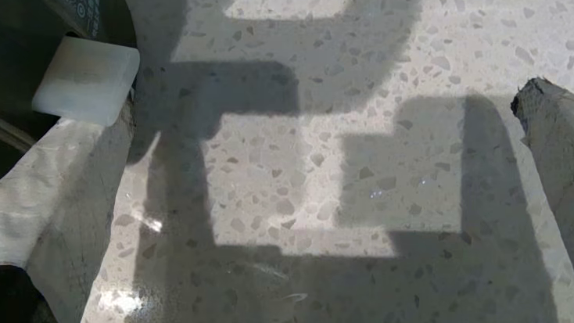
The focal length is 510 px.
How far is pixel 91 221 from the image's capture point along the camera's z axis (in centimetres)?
10.1

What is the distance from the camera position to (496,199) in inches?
5.98

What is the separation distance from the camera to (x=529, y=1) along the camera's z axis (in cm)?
17.2

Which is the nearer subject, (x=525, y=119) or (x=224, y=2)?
(x=525, y=119)

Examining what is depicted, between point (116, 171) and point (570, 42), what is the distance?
0.148 meters

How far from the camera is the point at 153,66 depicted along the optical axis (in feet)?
0.568

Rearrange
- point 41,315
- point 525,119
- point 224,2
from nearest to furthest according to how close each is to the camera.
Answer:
1. point 41,315
2. point 525,119
3. point 224,2

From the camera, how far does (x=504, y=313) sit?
14.3cm

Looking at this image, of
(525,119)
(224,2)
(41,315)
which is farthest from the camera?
(224,2)

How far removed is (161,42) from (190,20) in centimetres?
1.3

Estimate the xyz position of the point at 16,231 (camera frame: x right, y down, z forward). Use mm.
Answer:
(-43, 11, 82)

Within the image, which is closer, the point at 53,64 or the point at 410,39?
the point at 53,64

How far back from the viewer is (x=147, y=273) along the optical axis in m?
0.154

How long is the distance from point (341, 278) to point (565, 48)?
0.105 metres

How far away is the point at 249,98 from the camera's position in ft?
0.551

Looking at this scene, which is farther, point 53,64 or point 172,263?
point 172,263

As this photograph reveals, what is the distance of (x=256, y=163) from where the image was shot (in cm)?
16.2

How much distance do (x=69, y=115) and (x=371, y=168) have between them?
0.292 feet

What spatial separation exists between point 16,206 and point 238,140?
0.085 m

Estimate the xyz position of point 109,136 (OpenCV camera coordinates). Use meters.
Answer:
(-0.040, -0.006, 0.112)

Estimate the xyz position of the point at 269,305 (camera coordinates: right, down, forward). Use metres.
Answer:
(-0.005, 0.041, 0.148)

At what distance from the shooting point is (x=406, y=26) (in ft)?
0.564

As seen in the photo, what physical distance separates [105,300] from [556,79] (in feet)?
0.514
